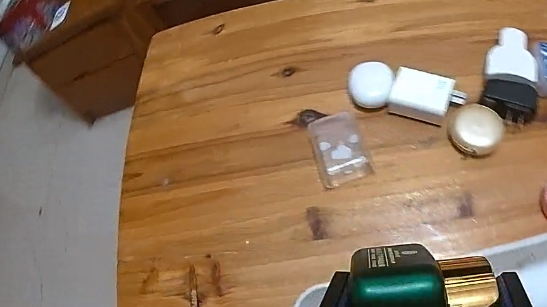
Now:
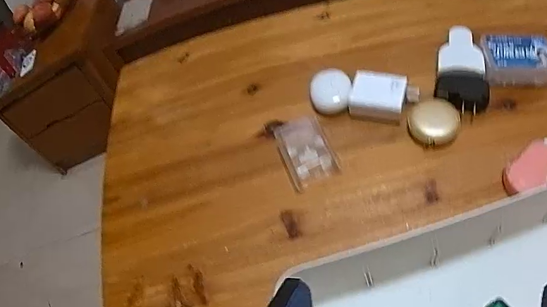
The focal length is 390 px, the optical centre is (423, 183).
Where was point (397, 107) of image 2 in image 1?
[440, 110]
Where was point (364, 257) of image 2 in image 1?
hidden
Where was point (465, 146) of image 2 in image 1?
[506, 158]
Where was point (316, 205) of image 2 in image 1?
[345, 206]
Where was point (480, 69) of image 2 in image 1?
[531, 78]
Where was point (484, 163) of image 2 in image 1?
[524, 180]
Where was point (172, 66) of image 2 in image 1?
[206, 38]
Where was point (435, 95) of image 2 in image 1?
[481, 100]
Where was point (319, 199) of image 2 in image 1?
[349, 200]
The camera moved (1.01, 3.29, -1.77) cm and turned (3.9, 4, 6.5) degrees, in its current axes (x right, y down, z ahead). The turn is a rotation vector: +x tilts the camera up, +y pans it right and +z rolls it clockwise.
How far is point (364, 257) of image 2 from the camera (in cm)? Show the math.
In image 1: hidden, so can't triangulate
Depth by eye ≈ 26.6 cm
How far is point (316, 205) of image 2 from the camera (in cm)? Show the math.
In image 1: (345, 206)
Lens distortion: small
Corrected for the turn = (345, 206) rotated by (-3.9, -4, -6.5) degrees = (320, 244)
Parallax in y = 244 - 205 = 39 px
Pixels from centre = 244 - 183 = 61 px
Depth = (focal length * move down - pixels from centre * move ahead) / parallax = (390 * 3.29 - 61 * (-1.77)) / 39 = (1283.1 - (-107.97)) / 39 = 1391.07 / 39 = 35.7 cm
